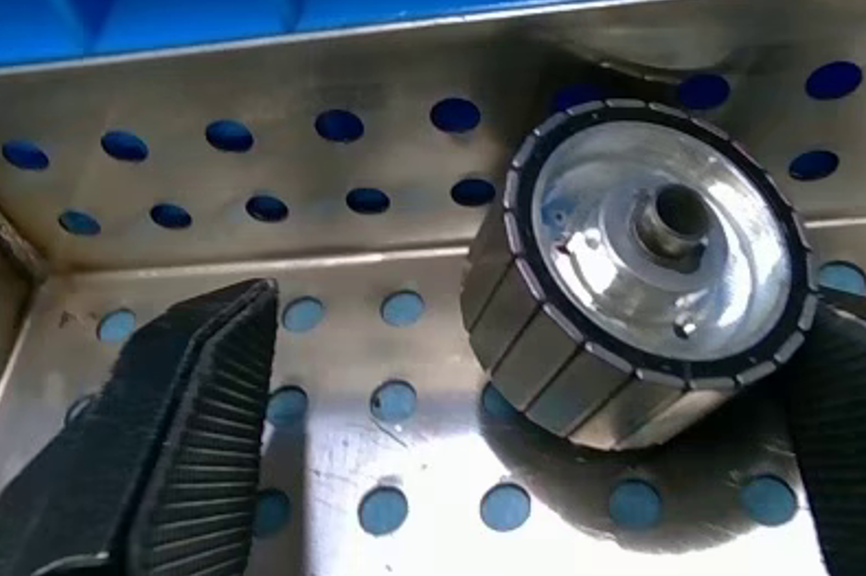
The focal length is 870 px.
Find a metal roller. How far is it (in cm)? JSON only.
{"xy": [641, 288], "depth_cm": 8.9}
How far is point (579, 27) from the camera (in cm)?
9.6
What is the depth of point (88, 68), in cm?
10.3
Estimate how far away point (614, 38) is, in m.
0.097
